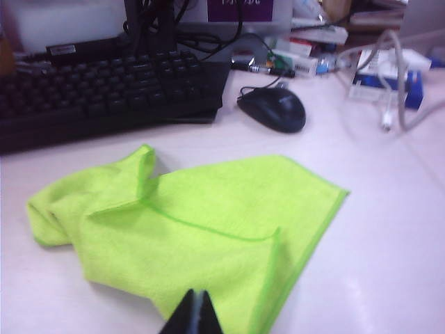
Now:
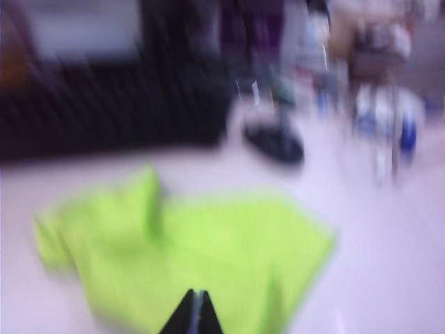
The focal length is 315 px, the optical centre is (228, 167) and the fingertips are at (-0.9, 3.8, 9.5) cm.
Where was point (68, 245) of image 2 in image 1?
[62, 225]
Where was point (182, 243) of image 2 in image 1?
[180, 213]
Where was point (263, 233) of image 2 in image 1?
[266, 195]
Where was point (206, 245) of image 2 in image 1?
[205, 213]
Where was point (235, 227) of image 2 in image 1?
[235, 192]
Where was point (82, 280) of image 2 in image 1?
[77, 255]
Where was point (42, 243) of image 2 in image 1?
[36, 224]
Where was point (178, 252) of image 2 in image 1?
[176, 223]
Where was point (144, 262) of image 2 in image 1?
[140, 235]
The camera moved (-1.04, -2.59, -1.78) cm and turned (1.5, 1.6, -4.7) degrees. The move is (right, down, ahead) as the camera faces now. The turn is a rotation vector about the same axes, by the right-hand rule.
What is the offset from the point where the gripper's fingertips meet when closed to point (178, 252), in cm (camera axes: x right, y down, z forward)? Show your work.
In image 1: (176, 223)
Lens distortion: small
Without the rotation = (176, 223) rotated by (-1.5, -1.6, 4.7) degrees = (162, 227)
Parallax in y = 227 − 252 = -25 px
Pixels from centre = 227 − 167 = 60 px
Depth = (focal length × move down − pixels from centre × move ahead) / parallax = (315 × (-2.59) − 60 × (-1.78)) / (-25) = (-815.85 − (-106.8)) / (-25) = -709.05 / (-25) = 28.4 cm
Right of the camera = (x − centre x) × depth / focal length = (178 − 228) × 28.4 / 315 = -4.5 cm
Down from the camera = (y − centre y) × depth / focal length = (252 − 167) × 28.4 / 315 = 7.7 cm
Offset = (right, down, depth) − fingertips = (-4.5, 7.7, 28.4) − (-0.9, 3.8, 9.5) = (-3.6, 3.9, 18.9) cm
Between the fingers? no
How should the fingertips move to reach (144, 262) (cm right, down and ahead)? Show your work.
In image 1: (140, 235)
Lens distortion: small
Without the rotation = (140, 235) rotated by (-1.5, -1.6, 4.7) degrees = (124, 236)
Parallax in y = 236 − 262 = -26 px
Pixels from centre = 236 − 167 = 69 px
Depth = (focal length × move down − pixels from centre × move ahead) / parallax = (315 × (-2.59) − 69 × (-1.78)) / (-26) = (-815.85 − (-122.82)) / (-26) = -693.03 / (-26) = 26.7 cm
Right of the camera = (x − centre x) × depth / focal length = (144 − 228) × 26.7 / 315 = -7.1 cm
Down from the camera = (y − centre y) × depth / focal length = (262 − 167) × 26.7 / 315 = 8.1 cm
Offset = (right, down, depth) − fingertips = (-7.1, 8.1, 26.7) − (-0.9, 3.8, 9.5) = (-6.2, 4.3, 17.2) cm
Between the fingers? no
